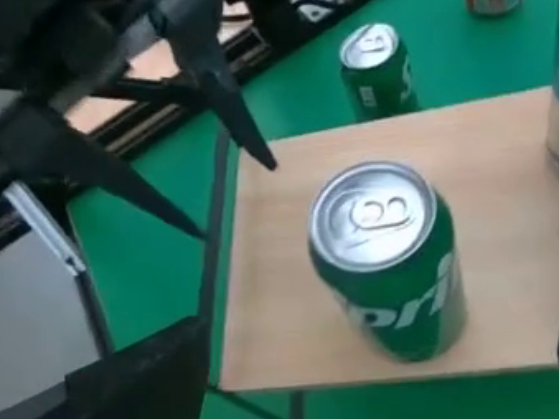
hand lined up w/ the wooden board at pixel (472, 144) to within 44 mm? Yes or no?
No
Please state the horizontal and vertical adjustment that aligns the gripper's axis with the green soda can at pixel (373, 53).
It's 27 mm right and 50 mm up.
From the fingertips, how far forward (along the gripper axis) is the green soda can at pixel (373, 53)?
It's 406 mm.
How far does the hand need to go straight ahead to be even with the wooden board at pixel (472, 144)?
282 mm or so.
